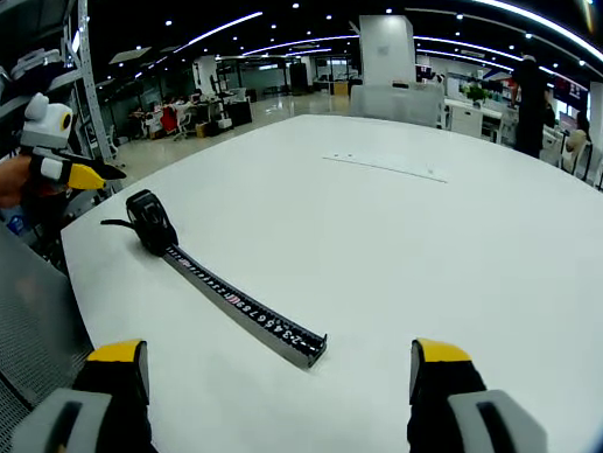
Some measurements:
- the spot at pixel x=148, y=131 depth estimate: 4635 millimeters
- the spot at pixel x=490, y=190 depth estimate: 414 millimeters
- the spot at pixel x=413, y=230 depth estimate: 322 millimeters
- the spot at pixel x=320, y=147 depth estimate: 660 millimeters
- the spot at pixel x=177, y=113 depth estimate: 4128 millimeters
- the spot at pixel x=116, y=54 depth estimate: 3034 millimeters
